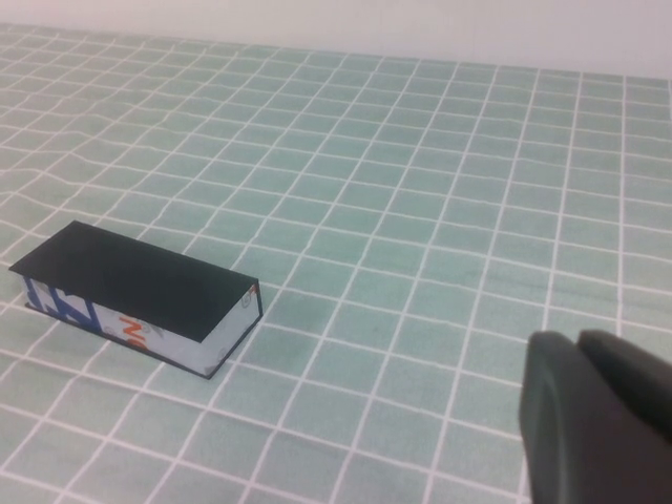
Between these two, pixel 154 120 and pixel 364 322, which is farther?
pixel 154 120

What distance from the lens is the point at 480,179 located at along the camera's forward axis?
0.608 meters

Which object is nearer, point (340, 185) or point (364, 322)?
point (364, 322)

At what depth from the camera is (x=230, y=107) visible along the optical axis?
739 mm

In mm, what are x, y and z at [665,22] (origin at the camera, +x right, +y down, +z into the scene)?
(374, -275, 724)

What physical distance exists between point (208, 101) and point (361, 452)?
1.668 ft

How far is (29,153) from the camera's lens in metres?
0.656

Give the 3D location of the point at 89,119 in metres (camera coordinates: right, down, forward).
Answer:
(-0.272, -0.163, 0.715)

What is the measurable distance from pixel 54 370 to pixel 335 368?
7.51 inches

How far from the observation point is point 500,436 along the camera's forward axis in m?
0.384

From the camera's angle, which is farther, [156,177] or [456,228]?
[156,177]

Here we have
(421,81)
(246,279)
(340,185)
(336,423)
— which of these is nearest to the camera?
(336,423)

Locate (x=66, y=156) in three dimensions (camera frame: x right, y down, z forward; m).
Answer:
(-0.271, -0.110, 0.652)

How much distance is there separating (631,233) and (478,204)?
5.03 inches

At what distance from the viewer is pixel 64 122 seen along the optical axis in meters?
0.711

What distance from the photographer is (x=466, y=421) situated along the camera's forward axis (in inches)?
15.44

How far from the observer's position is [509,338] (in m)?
0.445

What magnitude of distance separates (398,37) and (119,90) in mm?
356

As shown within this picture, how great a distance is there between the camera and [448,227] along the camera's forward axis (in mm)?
550

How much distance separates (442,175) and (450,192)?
30 mm

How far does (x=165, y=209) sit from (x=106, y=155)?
122mm

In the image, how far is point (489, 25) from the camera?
78.4cm

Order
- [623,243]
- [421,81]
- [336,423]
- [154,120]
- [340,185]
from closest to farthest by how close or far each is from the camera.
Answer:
[336,423] → [623,243] → [340,185] → [154,120] → [421,81]
